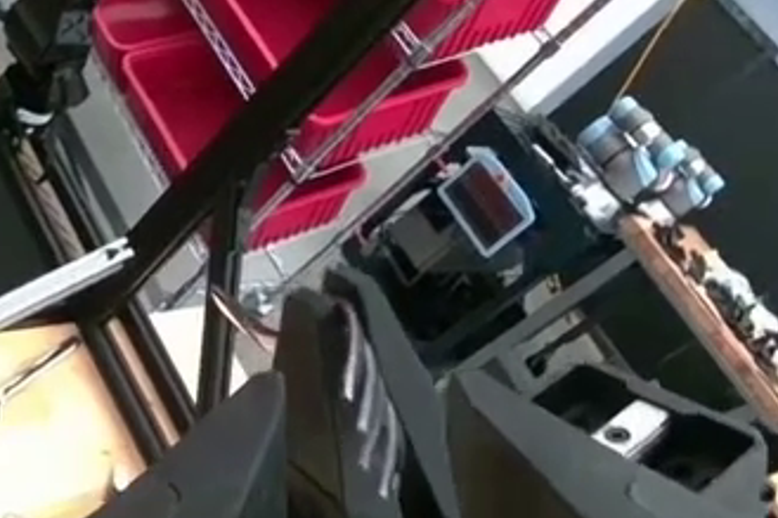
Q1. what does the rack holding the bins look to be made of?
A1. metal wire

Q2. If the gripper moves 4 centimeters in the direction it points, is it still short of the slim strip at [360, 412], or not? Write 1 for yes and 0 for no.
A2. 0

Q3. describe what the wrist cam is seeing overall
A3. Tilted view of a cluttered workshop, with dark gripper fingers at the bottom of the frame. Red bins sit on a wire rack at the top, and black frame bars cross the left side. On the right there's a wooden edge with blue and grey cylindrical items, plus a black tray-like holder lower down.

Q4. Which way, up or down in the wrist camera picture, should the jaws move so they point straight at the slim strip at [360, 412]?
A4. down

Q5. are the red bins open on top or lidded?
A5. open, no lids visible

